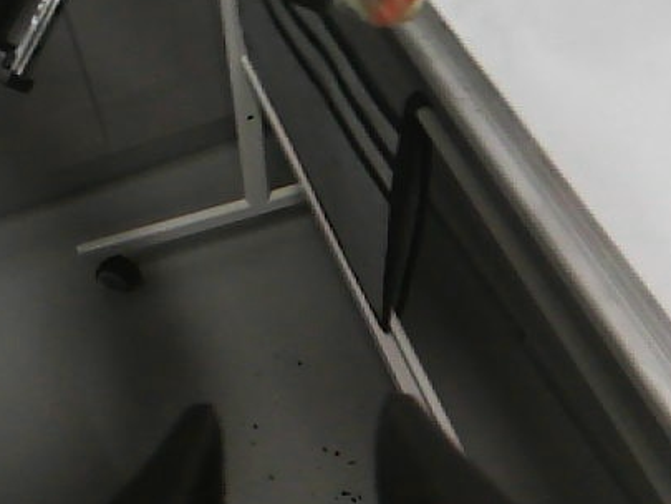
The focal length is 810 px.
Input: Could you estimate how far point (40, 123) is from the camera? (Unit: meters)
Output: 1.25
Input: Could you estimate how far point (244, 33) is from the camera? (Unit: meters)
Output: 0.97
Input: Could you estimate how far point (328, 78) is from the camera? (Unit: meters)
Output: 0.65
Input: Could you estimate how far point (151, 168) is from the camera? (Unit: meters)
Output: 1.42
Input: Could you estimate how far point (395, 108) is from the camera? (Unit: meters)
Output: 0.53
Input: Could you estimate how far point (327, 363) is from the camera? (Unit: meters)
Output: 1.25
